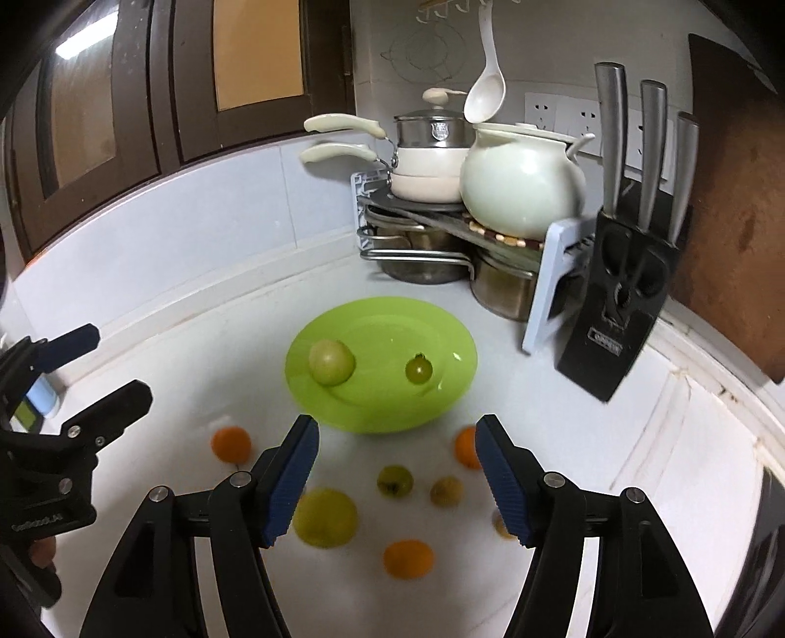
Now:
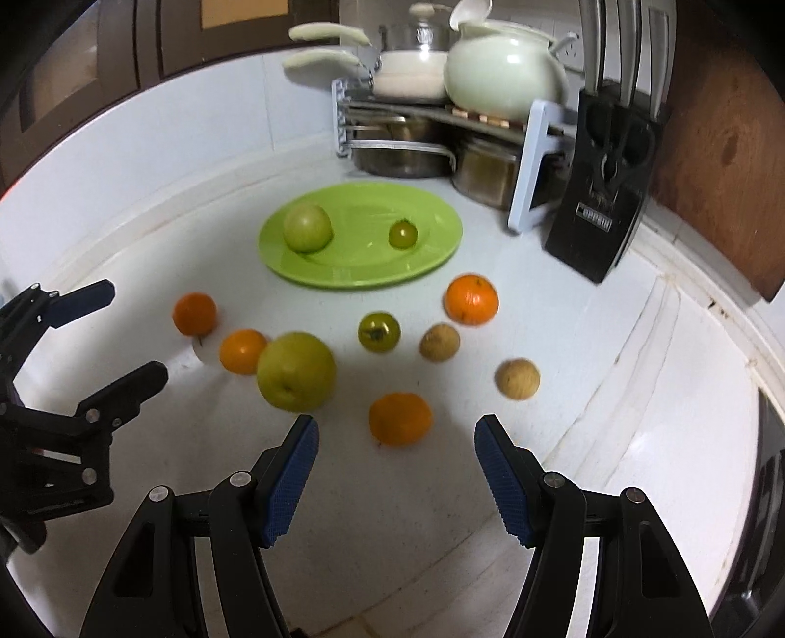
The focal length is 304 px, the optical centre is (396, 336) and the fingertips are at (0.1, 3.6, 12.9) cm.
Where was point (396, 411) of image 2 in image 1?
[407, 556]
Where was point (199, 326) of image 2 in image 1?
[237, 458]
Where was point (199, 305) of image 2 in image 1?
[236, 441]
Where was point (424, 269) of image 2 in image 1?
[438, 414]
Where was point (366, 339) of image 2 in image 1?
[383, 489]
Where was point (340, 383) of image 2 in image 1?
[359, 527]
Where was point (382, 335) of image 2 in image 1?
[398, 488]
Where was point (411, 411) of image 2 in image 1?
[417, 560]
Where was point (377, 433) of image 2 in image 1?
[389, 570]
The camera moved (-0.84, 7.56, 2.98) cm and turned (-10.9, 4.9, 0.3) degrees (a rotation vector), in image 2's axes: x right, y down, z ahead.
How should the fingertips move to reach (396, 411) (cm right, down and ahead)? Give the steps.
Same point in image 1: (407, 556)
Lens distortion: too large to triangulate
Estimated depth ≈ 16.3 cm
Right of the camera = (x - centre x) · depth / focal length = (396 - 396) · 16.3 / 304 = 0.0 cm
Down from the camera = (y - centre y) · depth / focal length = (411 - 336) · 16.3 / 304 = 4.0 cm
From the fingertips = (right, down, depth) - fingertips = (0.0, 4.0, 16.3) - (0.1, 3.6, 12.9) = (-0.1, 0.4, 3.4) cm
Between the fingers? no
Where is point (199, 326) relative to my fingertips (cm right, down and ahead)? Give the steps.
Same point in image 1: (237, 458)
Lens distortion: too large to triangulate
Estimated depth ≈ 21.0 cm
Right of the camera ≈ -16.1 cm
Down from the camera ≈ -0.8 cm
From the fingertips = (right, down, depth) - fingertips = (-16.1, -0.8, 21.0) - (0.1, 3.6, 12.9) = (-16.2, -4.4, 8.1) cm
Between the fingers? no
